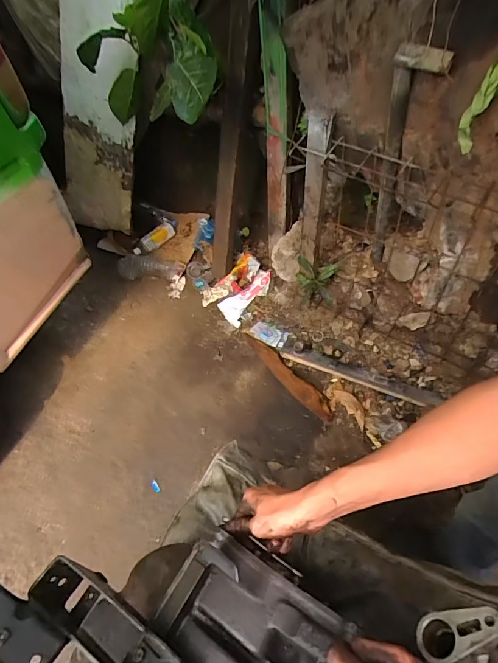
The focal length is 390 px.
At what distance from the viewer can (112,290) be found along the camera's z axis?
63.47 inches

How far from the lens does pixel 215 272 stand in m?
1.620

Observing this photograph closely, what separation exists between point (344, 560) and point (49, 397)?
1.152 meters

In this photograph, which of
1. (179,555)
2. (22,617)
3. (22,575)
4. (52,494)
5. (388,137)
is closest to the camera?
(22,617)

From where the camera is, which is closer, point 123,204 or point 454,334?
point 454,334

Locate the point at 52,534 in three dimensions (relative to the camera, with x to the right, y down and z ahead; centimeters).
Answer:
(-56.2, 58.0, 111.2)

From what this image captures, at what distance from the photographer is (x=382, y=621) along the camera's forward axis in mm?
541

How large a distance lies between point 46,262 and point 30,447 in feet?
2.038

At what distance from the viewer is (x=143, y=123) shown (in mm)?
1403

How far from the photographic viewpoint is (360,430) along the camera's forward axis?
1.226 metres

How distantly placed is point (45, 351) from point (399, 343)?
4.095ft

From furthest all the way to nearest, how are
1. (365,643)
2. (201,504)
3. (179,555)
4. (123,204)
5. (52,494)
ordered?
(123,204) → (52,494) → (201,504) → (179,555) → (365,643)

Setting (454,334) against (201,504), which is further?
(454,334)

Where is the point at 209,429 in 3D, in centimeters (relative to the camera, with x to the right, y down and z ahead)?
(-13.1, 32.2, 128.1)

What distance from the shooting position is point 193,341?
145.3cm

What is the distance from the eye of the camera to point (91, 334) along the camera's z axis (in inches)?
59.59

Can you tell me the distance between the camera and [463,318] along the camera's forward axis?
116.1 centimetres

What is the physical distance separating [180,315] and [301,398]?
582 millimetres

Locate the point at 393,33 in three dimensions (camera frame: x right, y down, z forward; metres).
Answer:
(0.266, -0.549, 0.716)

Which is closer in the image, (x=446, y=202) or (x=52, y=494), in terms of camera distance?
(x=446, y=202)

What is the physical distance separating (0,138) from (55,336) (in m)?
0.768

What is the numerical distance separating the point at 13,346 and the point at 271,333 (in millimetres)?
816

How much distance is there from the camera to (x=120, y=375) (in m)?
1.403
